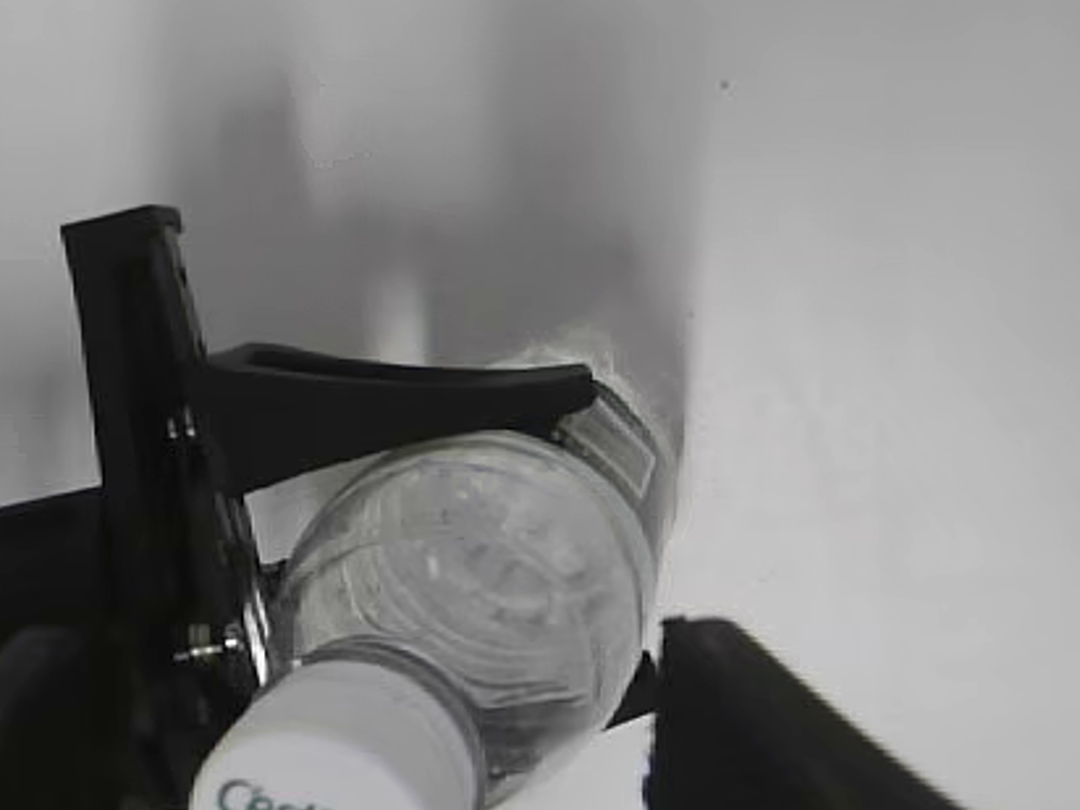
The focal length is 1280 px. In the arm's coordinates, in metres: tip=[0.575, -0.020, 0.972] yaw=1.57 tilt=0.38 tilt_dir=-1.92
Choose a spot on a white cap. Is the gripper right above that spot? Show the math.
White cap: at (336, 800)
Where the gripper would land: (657, 320)
Offset right in the picture ≈ -0.013 m
Offset up in the picture ≈ -0.025 m
Picture right, in the arm's axes = (cos(yaw), sin(yaw)) = (cos(1.57), sin(1.57)) = (0.001, 1.000)
Picture up, in the arm's axes = (-sin(yaw), cos(yaw)) = (-1.000, 0.001)
Move = offset right · picture right + offset up · picture up = -0.013 · (0.001, 1.000) + (-0.025) · (-1.000, 0.001) = (0.025, -0.013) m
Goal = tip + move = (0.575, -0.020) + (0.025, -0.013) = (0.600, -0.033) m
Length of the move = √(0.025² + (-0.013)²) = 0.028 m
Lined up (within 0.02 m)? 0.028 ≥ 0.02, so no
